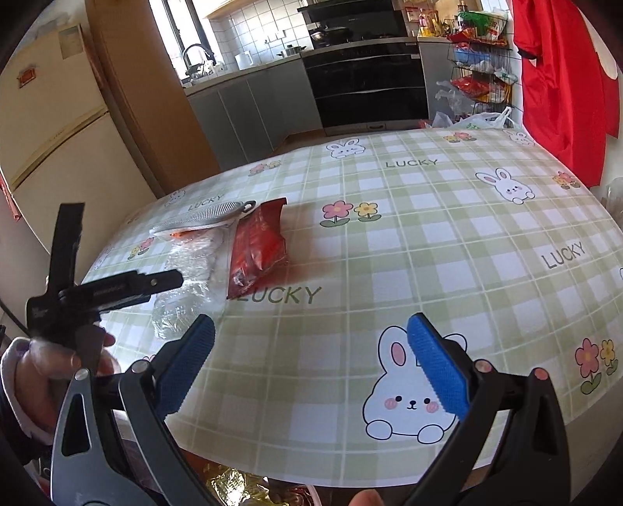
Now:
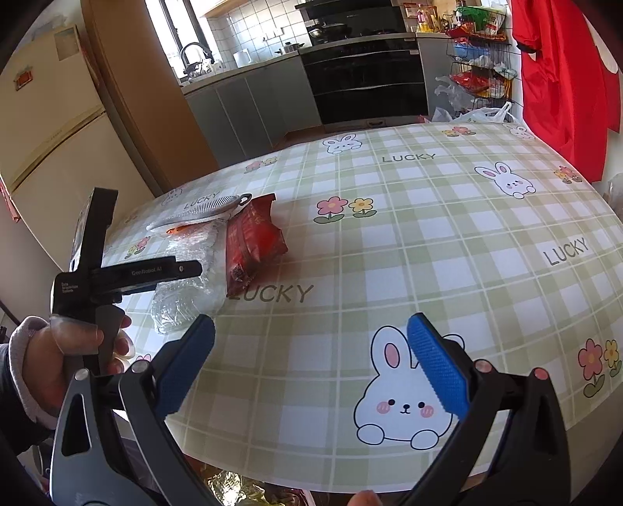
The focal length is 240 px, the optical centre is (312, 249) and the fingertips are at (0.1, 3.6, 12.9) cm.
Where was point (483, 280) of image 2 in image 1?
[483, 282]
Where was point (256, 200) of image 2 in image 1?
[262, 204]
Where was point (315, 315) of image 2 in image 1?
[323, 316]
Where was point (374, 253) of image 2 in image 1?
[380, 256]
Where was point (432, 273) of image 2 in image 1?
[435, 276]
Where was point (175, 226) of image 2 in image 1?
[177, 231]
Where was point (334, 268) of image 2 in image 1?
[342, 271]
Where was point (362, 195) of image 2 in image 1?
[366, 200]
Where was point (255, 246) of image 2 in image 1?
[258, 252]
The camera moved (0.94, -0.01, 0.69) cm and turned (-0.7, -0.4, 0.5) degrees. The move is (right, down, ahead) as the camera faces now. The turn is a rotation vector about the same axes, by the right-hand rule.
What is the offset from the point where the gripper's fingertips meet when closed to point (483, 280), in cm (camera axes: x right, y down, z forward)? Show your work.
Match in image 1: (483, 282)
Lens distortion: too large to triangulate
Depth by eye ≈ 17.4 cm
Right of the camera ≈ 15.3 cm
Down from the camera ≈ 2.7 cm
Offset = (right, down, depth) - fingertips = (15.3, 2.7, 17.4) - (0.1, 3.6, 12.9) = (15.2, -0.9, 4.5) cm
If I closed now, would that point be between the fingertips? no
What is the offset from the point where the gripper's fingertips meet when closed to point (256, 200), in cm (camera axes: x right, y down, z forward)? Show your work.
Match in image 1: (262, 204)
Lens distortion: small
With the camera's turn undone = (262, 204) rotated by (0.7, 0.4, -0.5) degrees = (263, 201)
Disparity in x = 263 - 256 = 7 px, too small to triangulate
Depth by eye ≈ 30.1 cm
Right of the camera ≈ -7.3 cm
Down from the camera ≈ -6.4 cm
Offset = (right, down, depth) - fingertips = (-7.3, -6.4, 30.1) - (0.1, 3.6, 12.9) = (-7.4, -10.0, 17.2) cm
If I closed now, would that point be between the fingertips? no
